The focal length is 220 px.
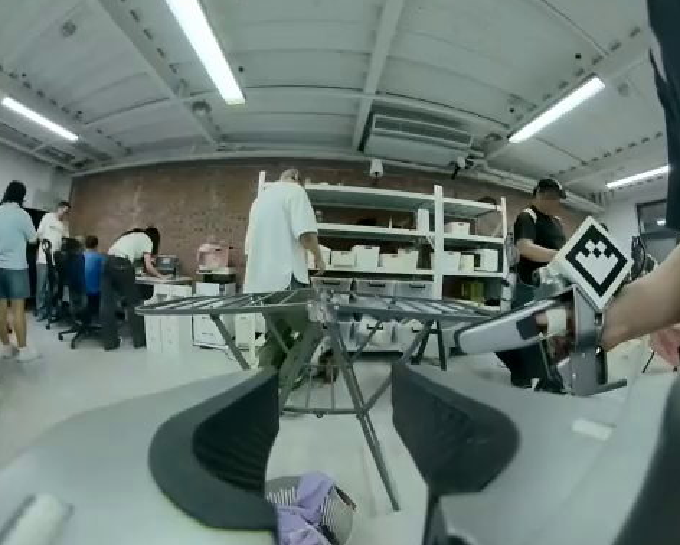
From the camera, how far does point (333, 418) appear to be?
130.6 cm

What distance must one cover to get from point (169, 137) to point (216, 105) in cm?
127.3

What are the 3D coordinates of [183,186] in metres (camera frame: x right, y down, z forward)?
(-2.297, -1.238, 2.646)

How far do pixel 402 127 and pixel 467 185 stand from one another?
1578 mm

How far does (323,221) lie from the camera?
280.8 cm

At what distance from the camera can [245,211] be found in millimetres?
2746

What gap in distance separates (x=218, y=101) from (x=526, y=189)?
4822mm

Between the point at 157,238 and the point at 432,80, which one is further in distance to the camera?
the point at 157,238

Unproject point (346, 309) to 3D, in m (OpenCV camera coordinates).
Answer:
(0.018, 0.102, 0.600)

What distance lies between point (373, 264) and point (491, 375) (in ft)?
5.462

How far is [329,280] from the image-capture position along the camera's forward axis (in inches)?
84.20

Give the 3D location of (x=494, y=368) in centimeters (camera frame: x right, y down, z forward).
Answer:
(164.7, 104.1, 195.1)

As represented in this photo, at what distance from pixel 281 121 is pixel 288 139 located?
0.301 metres

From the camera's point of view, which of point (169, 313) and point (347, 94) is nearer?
point (169, 313)

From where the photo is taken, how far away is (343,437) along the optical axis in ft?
3.693

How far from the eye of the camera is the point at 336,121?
2.442 m

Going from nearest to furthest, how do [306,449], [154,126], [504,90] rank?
[306,449]
[504,90]
[154,126]

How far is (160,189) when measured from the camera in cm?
260.9

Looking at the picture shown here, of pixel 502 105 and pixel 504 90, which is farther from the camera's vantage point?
pixel 502 105

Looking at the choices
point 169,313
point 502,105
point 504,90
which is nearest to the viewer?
point 169,313

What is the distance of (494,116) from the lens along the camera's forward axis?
1.902 meters

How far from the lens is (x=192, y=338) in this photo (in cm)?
219.5

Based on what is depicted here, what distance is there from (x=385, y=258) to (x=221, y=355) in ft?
6.677
